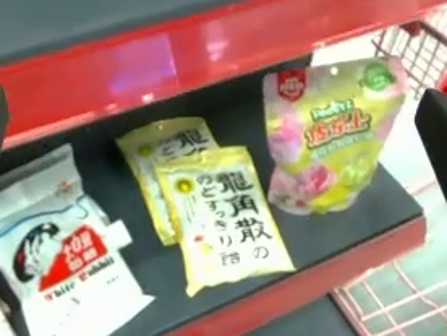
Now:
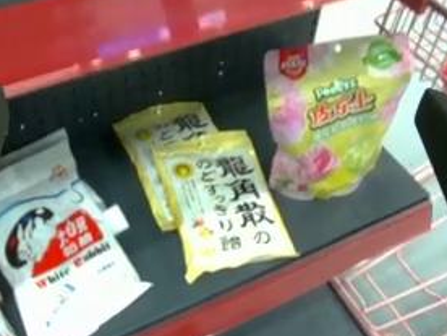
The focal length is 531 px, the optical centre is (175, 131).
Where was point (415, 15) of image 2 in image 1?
[410, 37]
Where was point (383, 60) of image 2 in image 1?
[378, 82]
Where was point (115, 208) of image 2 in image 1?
[119, 223]
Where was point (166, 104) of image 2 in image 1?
[167, 120]
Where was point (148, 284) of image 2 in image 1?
[150, 298]
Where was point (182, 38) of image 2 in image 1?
[187, 82]
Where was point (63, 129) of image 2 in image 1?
[69, 144]
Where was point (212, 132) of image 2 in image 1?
[213, 148]
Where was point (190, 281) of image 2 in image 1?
[191, 295]
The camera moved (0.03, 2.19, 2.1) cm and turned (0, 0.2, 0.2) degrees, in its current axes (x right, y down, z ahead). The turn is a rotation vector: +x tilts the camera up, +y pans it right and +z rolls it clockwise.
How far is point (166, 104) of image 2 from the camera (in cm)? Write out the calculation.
Match in image 1: (167, 120)
Lens distortion: small
Without the rotation = (167, 120) rotated by (0, -0.2, -0.2) degrees = (165, 120)
Shift in y = 120 - 104 = 16 px
Pixels from centre = 120 - 131 = -11 px
Depth = (focal length × move down - pixels from centre × move ahead) / shift = (531 × 2.19 - (-11) × 2.1) / 16 = (1162.89 - (-23.1)) / 16 = 1185.99 / 16 = 74.1 cm
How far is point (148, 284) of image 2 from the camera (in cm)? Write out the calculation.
Match in image 1: (150, 298)
Lens distortion: small
Without the rotation = (150, 298) rotated by (0, -0.2, -0.2) degrees = (149, 298)
Shift in y = 298 - 284 = 14 px
Pixels from centre = 298 - 131 = 167 px
Depth = (focal length × move down - pixels from centre × move ahead) / shift = (531 × 2.19 - 167 × 2.1) / 14 = (1162.89 - 350.7) / 14 = 812.19 / 14 = 58.0 cm
